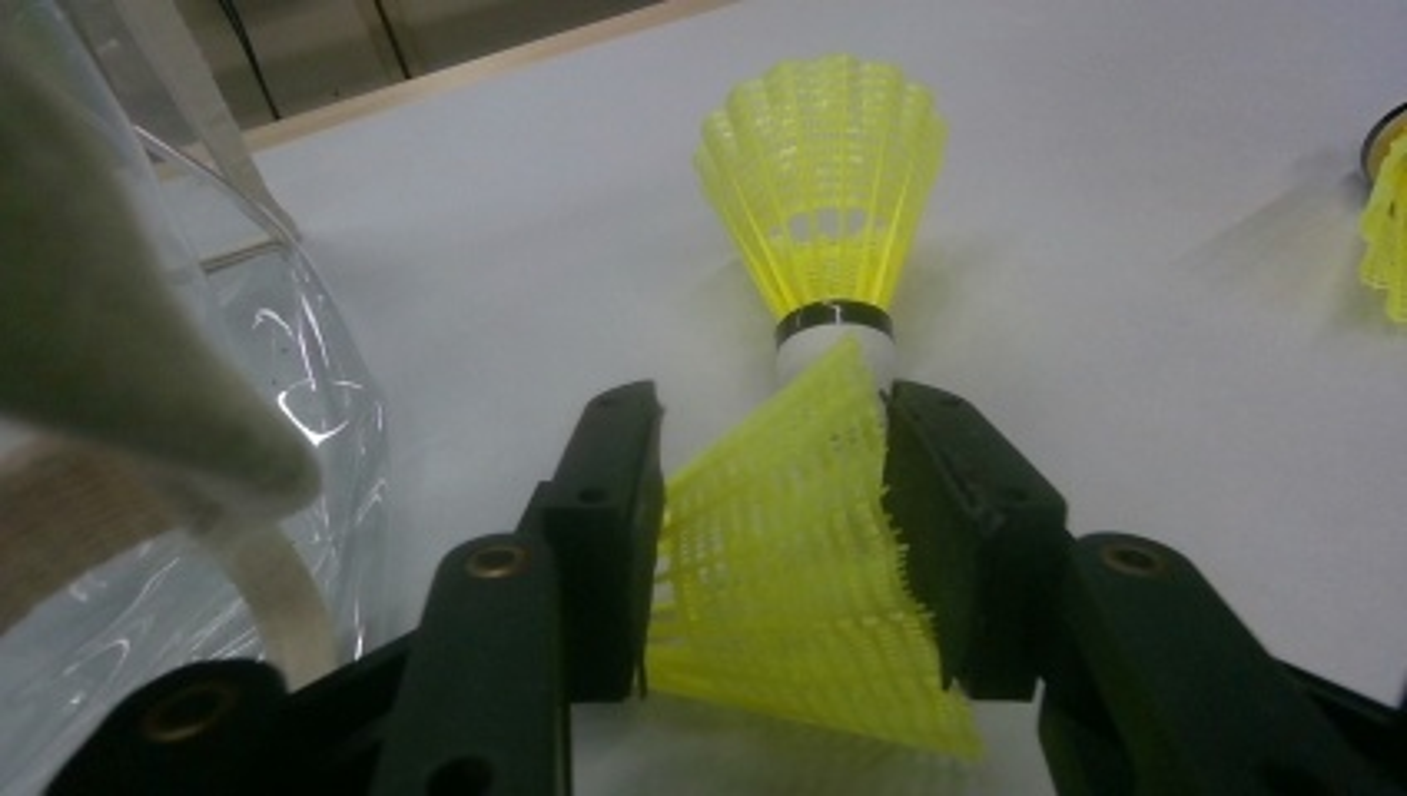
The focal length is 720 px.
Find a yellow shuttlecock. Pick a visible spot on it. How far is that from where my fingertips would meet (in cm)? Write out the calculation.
Where the fingertips would meet: pixel (769, 439), depth ≈ 11.2 cm
Yellow shuttlecock: pixel (817, 157), depth ≈ 16.6 cm
Ahead = object depth - fingertip depth = 16.6 - 11.2 = 5.4 cm
Right of the fingertips ≈ 1.6 cm
Down from the fingertips ≈ -6.2 cm
Total distance = √(ahead² + right² + down²) = √(5.4² + 1.6² + (-6.2)²) = 8.4 cm
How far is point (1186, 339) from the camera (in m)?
0.172
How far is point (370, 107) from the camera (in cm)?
40.6
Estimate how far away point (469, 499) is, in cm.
16.4
